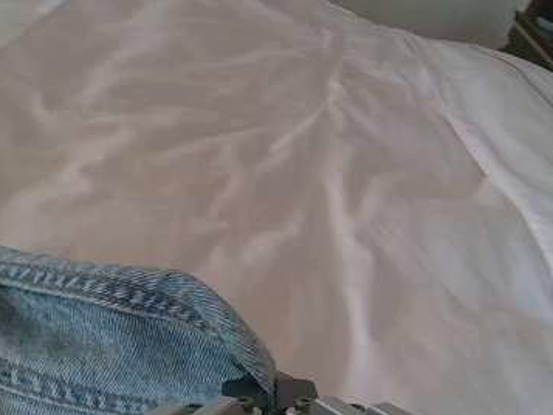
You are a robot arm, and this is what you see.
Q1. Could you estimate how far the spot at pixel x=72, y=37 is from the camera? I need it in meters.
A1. Looks like 0.700m.

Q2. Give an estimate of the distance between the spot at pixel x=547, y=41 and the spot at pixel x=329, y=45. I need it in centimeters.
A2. About 111.6cm.

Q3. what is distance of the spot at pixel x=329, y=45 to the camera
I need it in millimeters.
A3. Maybe 1078mm.

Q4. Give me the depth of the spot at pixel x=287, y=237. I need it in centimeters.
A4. 55.1cm.

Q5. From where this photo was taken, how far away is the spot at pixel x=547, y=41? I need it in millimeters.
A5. About 1902mm from the camera.

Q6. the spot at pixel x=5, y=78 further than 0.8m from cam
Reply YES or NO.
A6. NO

